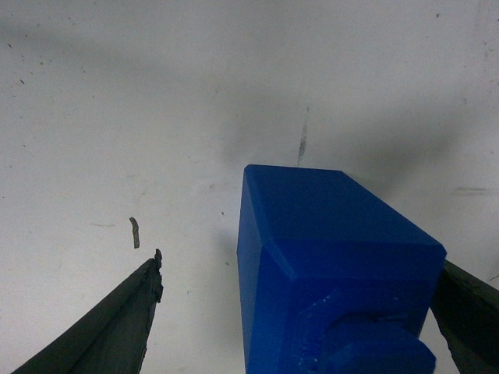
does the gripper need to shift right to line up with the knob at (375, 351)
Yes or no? yes
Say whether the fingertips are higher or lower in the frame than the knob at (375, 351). higher
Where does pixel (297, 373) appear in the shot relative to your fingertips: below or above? below
